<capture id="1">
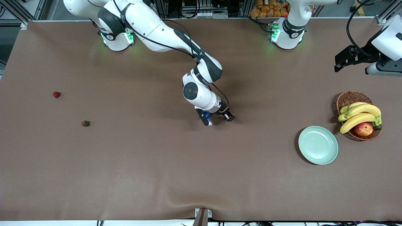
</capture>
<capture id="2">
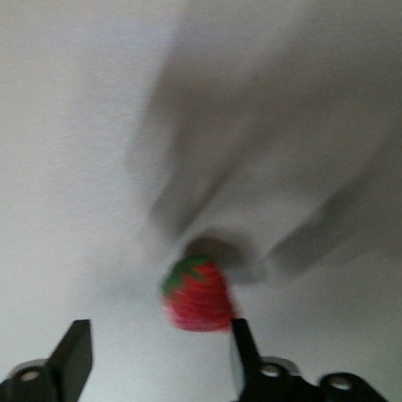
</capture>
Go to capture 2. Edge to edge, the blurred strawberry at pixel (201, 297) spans 30 mm.
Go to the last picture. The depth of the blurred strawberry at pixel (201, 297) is 157 mm.
